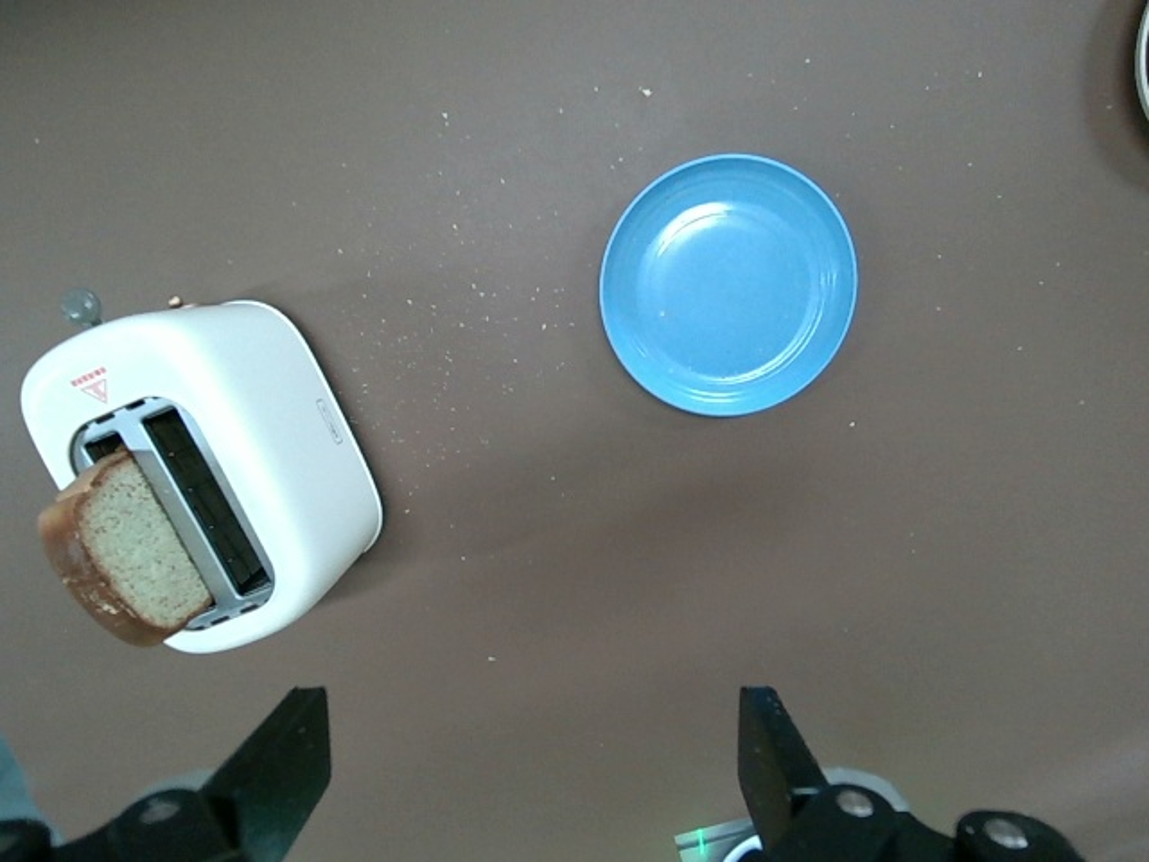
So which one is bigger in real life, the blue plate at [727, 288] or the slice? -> The blue plate.
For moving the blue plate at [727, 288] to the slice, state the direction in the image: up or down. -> Down.
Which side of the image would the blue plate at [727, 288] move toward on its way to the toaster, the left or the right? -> Left.
